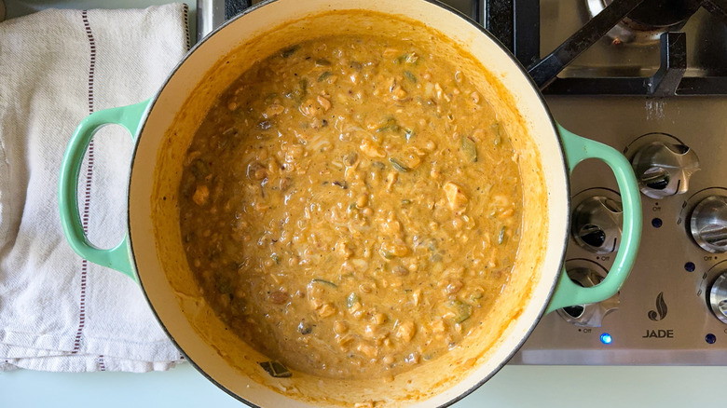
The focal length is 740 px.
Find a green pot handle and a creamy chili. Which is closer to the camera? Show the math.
Green pot handle: pixel (629, 229), depth ~ 44.1 cm
Creamy chili: pixel (350, 207), depth ~ 51.2 cm
Compare the depths: 44.1 < 51.2
Closer: green pot handle
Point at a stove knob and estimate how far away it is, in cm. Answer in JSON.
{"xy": [664, 169], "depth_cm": 47.6}
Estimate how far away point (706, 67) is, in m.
0.504
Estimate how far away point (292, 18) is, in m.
0.498
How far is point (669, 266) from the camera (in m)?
0.507
